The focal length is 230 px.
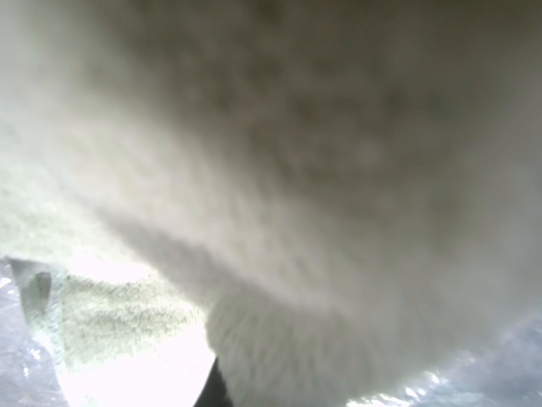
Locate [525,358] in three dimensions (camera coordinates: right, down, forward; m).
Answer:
(0.140, 0.079, 0.132)

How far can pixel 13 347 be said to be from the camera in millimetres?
140

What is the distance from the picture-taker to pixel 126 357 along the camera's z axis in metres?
0.114

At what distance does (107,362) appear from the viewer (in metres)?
0.114

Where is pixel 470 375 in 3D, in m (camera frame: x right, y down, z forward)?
(0.115, 0.093, 0.138)

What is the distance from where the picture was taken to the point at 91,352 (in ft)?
0.355

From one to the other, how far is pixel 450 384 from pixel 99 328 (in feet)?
0.648

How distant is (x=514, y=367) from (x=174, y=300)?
190mm

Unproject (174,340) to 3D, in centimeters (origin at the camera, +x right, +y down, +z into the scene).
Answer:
(-4.8, 6.4, 11.2)

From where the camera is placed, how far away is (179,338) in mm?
112

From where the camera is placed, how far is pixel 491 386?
14.1cm

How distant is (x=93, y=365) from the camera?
0.367 ft

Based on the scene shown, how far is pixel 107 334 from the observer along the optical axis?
4.22 inches

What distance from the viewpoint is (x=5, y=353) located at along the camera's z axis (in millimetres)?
143
